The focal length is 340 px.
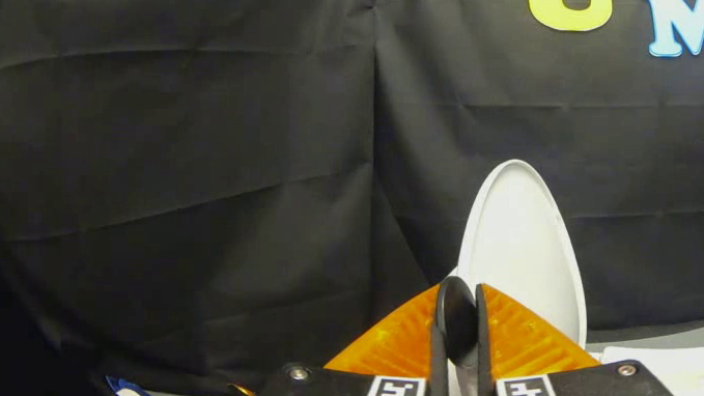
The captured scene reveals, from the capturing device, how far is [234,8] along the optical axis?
2.162 ft

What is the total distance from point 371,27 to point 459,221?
77.5 cm

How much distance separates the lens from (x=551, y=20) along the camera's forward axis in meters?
0.771

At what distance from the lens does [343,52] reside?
91.3cm

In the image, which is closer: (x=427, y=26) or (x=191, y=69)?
(x=191, y=69)

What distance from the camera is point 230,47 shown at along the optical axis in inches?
26.92

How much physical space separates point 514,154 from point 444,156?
220mm

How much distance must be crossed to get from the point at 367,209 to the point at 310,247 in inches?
9.14

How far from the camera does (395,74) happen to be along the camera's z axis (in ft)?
3.252

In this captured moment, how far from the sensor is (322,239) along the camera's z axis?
91.0cm

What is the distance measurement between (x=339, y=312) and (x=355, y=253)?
206mm

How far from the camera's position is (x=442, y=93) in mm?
980

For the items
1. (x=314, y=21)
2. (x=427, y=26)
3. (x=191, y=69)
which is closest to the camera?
(x=191, y=69)

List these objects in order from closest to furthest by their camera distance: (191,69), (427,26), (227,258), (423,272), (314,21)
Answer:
(191,69)
(227,258)
(314,21)
(427,26)
(423,272)

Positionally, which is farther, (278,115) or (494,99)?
(494,99)

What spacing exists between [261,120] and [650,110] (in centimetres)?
108.7

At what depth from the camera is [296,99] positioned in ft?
2.730

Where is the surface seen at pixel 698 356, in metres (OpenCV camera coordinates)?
(0.478, 0.336, 0.264)

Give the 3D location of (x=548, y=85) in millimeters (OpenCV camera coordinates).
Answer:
(570, -380, 828)

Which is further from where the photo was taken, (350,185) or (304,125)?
(350,185)

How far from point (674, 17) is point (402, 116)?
39.07 inches

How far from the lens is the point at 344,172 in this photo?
96.1 cm

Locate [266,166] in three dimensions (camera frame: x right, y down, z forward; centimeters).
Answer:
(-20.7, -7.8, 79.9)
